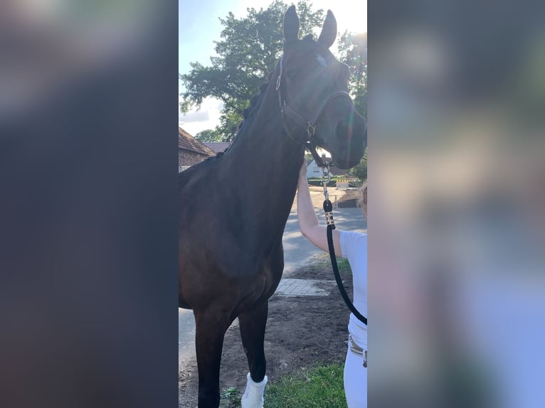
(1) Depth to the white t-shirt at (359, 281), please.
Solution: About 2.27 m.
